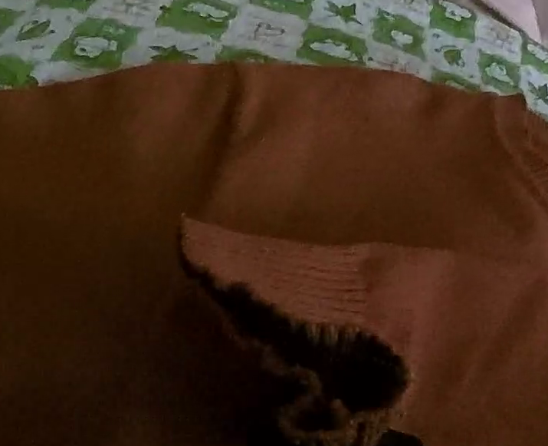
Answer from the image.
The photo places the green-checked blanket at (269, 10) at a depth of 272 millimeters.
The scene depth at the orange sweater at (39, 248) is 149 millimeters.
The segment joining the orange sweater at (39, 248) and the spot at (135, 213) has a length of 37 millimeters.
Looking at the spot at (432, 413) and the spot at (360, 82), the camera sits closer to the spot at (432, 413).
The z-distance from the camera to the spot at (207, 88) is 202 millimeters.
